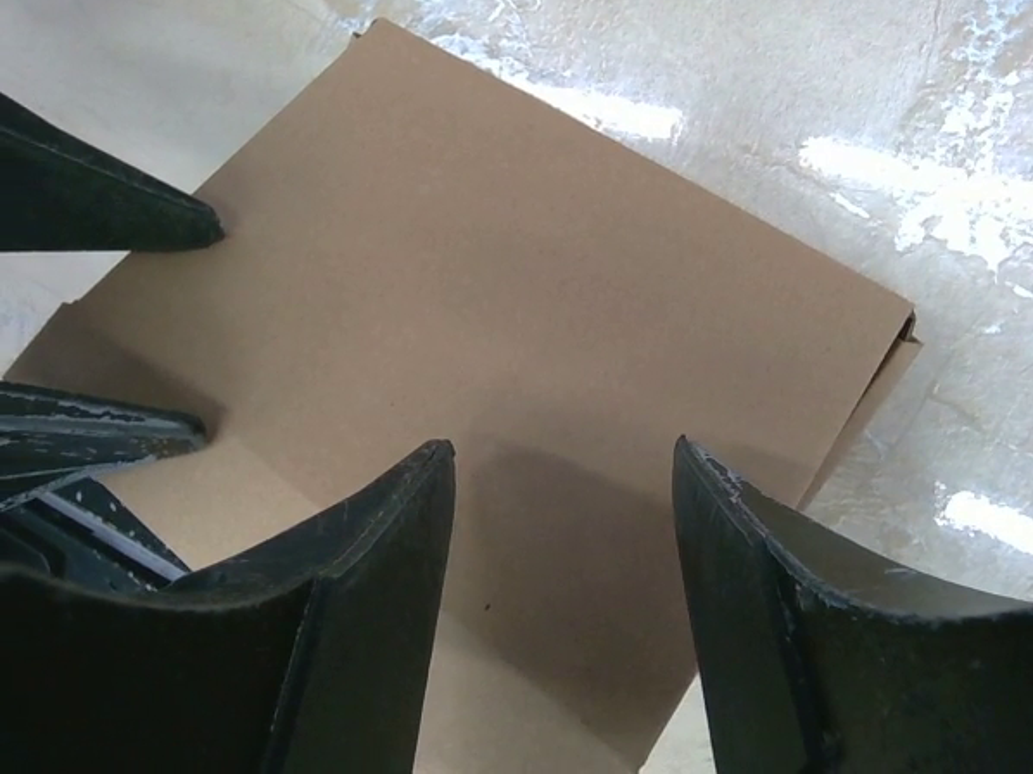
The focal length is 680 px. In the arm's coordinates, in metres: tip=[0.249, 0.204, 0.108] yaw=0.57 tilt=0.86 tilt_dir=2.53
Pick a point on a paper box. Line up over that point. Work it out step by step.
Paper box: at (446, 263)
Spot straight below the gripper: (581, 440)
Gap right in the image ≈ -0.043 m
Gap up in the image ≈ 0.043 m
Image right, in the arm's axes = (cos(yaw), sin(yaw)) = (cos(0.57), sin(0.57)) = (0.842, 0.540)
Image up, in the arm's axes = (-sin(yaw), cos(yaw)) = (-0.540, 0.842)
Move = gap right * image right + gap up * image up = -0.043 * (0.842, 0.540) + 0.043 * (-0.540, 0.842) = (-0.059, 0.013) m
Goal = tip + move = (0.249, 0.204) + (-0.059, 0.013) = (0.190, 0.217) m
Distance to move = sqrt((-0.059)^2 + 0.013^2) = 0.060 m
Lined up to begin with (within 0.02 m)? 0.060 >= 0.02, so no
